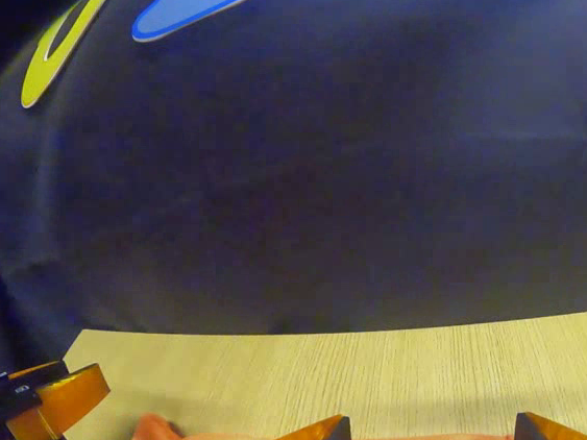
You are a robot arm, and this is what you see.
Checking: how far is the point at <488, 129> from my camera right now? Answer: approximately 0.204 m
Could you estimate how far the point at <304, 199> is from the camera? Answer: approximately 0.281 m
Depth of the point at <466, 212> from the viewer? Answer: approximately 0.241 m
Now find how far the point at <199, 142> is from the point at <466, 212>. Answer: approximately 0.235 m
